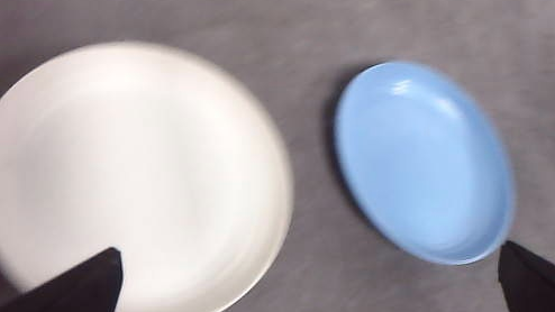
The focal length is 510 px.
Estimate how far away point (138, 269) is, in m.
0.34
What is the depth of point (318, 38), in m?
0.50
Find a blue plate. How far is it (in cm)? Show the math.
Position in the image: (425, 166)
Endpoints: (375, 65), (473, 260)
Size in pixels = √((473 − 375)² + (260 − 65)²) = 218 px
Physical size ≈ 19.8 cm
Depth = focal length × physical size ÷ size in pixels = 510 × 19.8 ÷ 218 = 46.3 cm
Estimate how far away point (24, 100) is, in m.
0.33
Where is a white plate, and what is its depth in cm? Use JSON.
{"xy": [130, 147], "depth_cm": 36.9}
